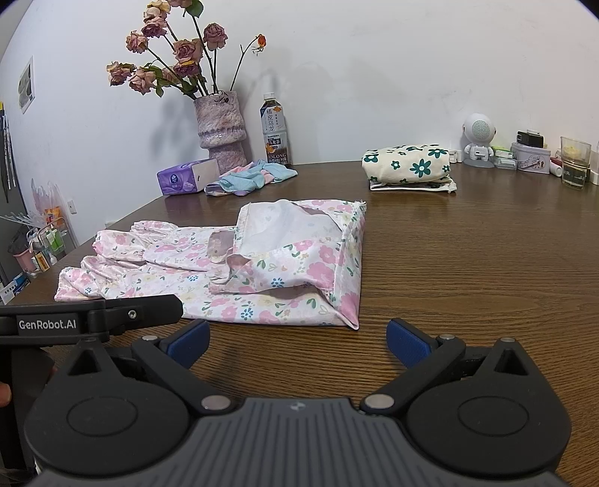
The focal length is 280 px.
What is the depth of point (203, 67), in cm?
62.6
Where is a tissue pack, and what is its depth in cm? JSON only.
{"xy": [187, 181], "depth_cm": 61.7}
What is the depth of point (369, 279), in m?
0.233
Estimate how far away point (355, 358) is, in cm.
16.2
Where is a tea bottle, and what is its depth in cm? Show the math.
Position in the image: (275, 131)
Opposite edges: (262, 132), (287, 129)
Size in the image = √((287 − 262)² + (132 − 129)²) = 25 px
Actual size ≈ 6.4 cm
Distance from the camera = focal length × actual size ÷ size in the image = 280 × 6.4 ÷ 25 = 71.7 cm
